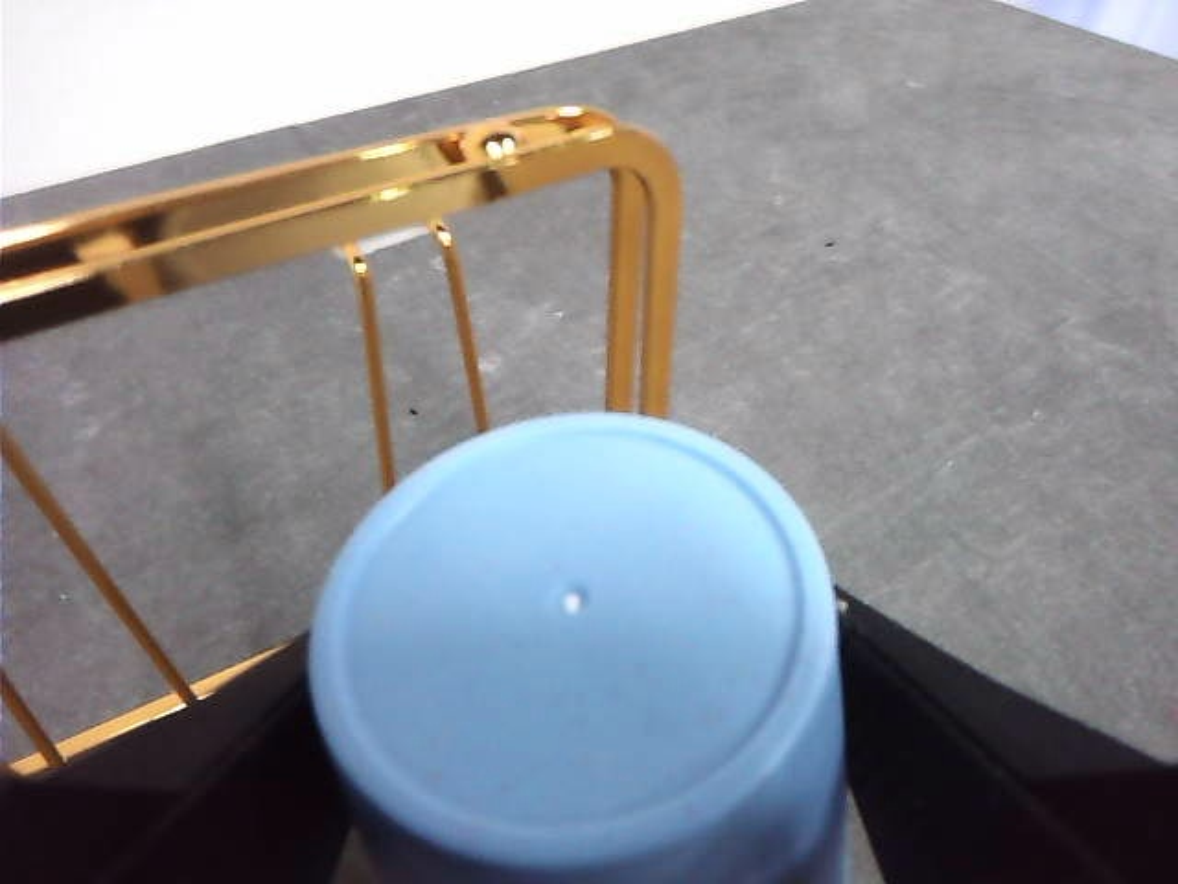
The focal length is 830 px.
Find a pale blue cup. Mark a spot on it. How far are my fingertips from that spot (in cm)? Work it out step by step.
Where the fingertips would meet: at (602, 612), depth ≈ 13.3 cm
Pale blue cup: at (575, 645), depth ≈ 8.5 cm
Ahead = object depth - fingertip depth = 8.5 - 13.3 = -4.8 cm
Right of the fingertips ≈ -0.3 cm
Down from the fingertips ≈ -0.6 cm
Total distance = √(ahead² + right² + down²) = √((-4.8)² + (-0.3)² + (-0.6)²) = 4.8 cm
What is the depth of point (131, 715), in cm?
24.3
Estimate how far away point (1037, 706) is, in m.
0.09
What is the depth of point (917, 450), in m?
0.32
